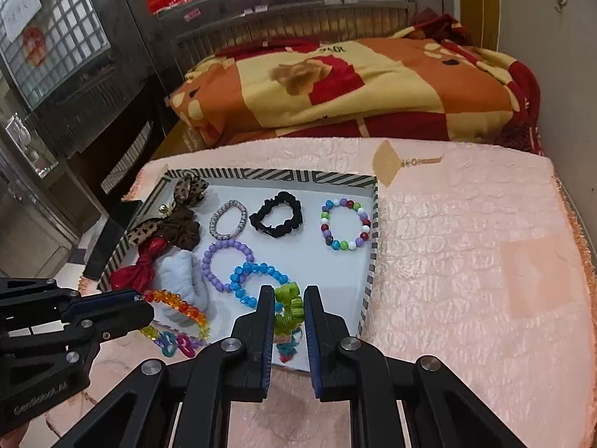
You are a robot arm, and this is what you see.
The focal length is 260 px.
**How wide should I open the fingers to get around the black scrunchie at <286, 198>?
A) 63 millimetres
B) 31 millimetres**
A) 63 millimetres

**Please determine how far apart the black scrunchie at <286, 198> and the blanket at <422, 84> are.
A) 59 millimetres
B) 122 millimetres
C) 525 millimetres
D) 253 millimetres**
D) 253 millimetres

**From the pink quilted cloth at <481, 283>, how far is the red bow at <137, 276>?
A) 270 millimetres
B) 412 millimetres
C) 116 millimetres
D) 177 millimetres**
B) 412 millimetres

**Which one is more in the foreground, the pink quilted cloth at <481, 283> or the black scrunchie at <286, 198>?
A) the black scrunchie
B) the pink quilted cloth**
B) the pink quilted cloth

